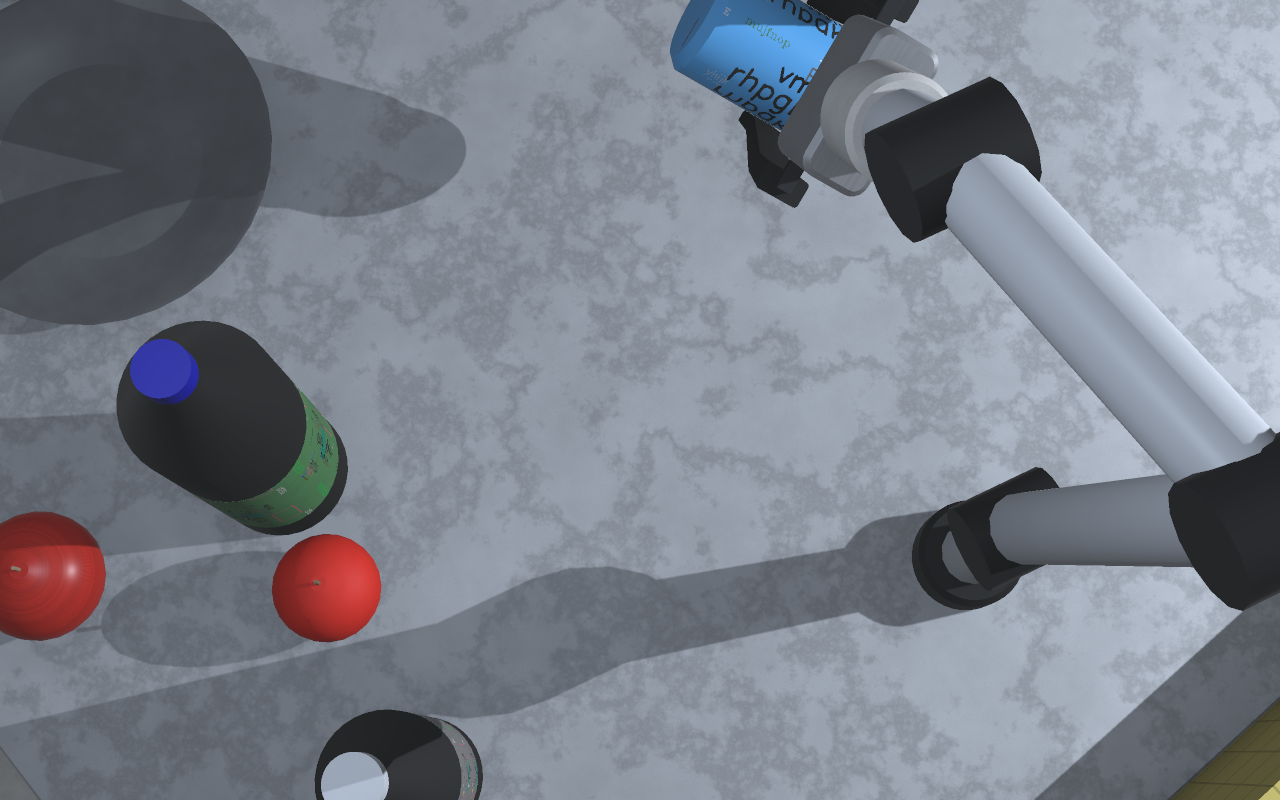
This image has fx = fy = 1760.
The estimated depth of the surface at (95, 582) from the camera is 110.8 cm.
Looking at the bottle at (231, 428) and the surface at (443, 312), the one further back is the surface at (443, 312).
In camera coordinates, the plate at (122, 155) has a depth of 121.0 cm.
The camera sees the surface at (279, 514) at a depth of 108.4 cm.
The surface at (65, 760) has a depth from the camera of 113.3 cm.
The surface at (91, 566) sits 110.5 cm from the camera.
